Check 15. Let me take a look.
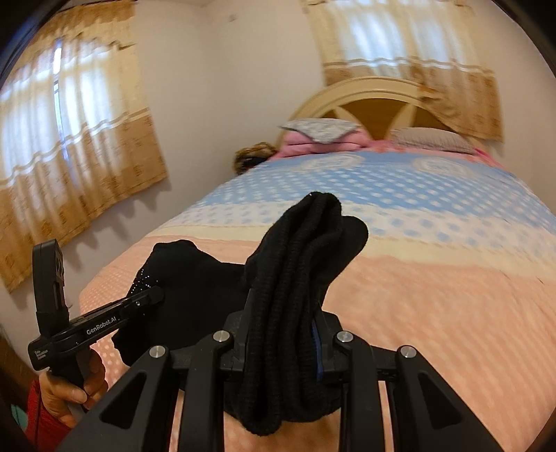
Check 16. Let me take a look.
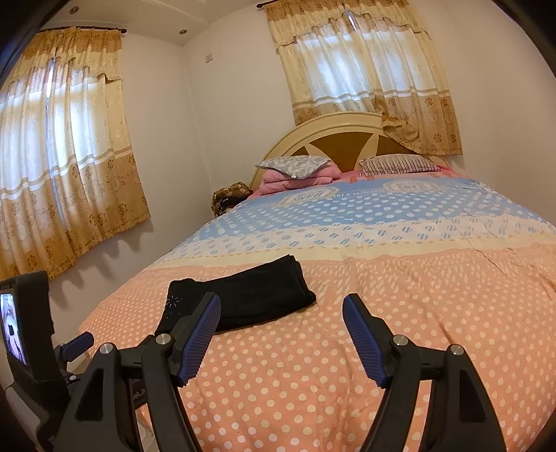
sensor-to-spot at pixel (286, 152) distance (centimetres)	185.6
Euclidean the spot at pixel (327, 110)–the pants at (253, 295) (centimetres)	180.3
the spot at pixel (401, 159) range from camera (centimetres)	132.9
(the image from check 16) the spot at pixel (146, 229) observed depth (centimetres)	146.6
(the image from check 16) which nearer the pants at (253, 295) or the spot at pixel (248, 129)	pants at (253, 295)
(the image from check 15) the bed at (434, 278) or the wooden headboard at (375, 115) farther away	wooden headboard
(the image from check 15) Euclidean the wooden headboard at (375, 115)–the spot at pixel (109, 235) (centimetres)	213.7
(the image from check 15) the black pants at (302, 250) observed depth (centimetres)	9.7
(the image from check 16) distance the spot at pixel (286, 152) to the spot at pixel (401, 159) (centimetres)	101.1
